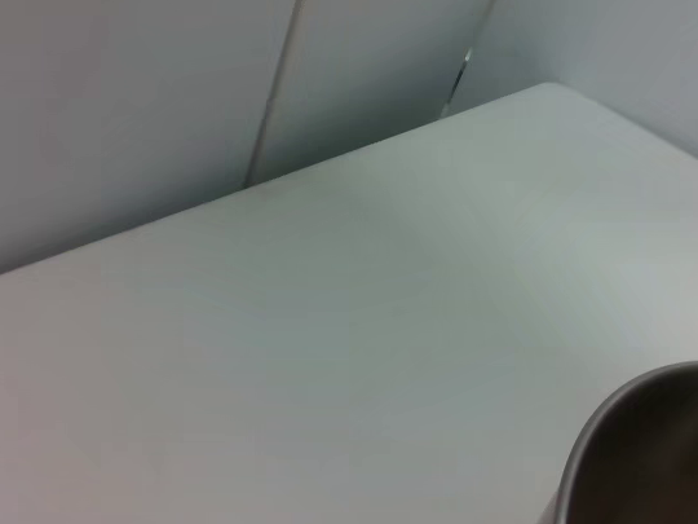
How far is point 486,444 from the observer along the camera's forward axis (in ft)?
1.152

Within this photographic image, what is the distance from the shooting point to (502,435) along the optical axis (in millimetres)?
358

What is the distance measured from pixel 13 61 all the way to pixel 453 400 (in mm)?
231

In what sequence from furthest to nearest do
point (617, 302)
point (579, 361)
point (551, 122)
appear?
point (551, 122) > point (617, 302) > point (579, 361)

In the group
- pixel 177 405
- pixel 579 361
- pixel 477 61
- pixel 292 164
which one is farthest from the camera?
pixel 477 61

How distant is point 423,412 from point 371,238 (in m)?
0.122

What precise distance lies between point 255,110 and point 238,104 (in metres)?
0.022

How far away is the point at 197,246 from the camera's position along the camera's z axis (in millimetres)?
391

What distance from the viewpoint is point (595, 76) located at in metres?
0.733

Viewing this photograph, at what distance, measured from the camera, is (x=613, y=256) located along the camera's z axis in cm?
51.1

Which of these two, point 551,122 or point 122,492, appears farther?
point 551,122

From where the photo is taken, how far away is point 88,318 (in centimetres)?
33.6

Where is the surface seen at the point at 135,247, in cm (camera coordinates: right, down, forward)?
(-10.2, -0.7, 37.7)

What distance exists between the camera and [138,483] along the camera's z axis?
28.6 cm

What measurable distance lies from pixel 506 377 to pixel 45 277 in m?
0.220

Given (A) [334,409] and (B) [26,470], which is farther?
(A) [334,409]

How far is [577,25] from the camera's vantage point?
2.380 ft

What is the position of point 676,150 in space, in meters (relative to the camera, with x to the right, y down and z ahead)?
(0.278, -0.095, 0.676)

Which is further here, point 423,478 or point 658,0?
point 658,0

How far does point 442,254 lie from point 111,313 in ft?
0.636

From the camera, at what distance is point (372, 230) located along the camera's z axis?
0.449 metres

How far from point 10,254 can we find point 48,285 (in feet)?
0.070

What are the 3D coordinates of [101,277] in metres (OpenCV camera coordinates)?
(-0.112, 0.007, 0.356)
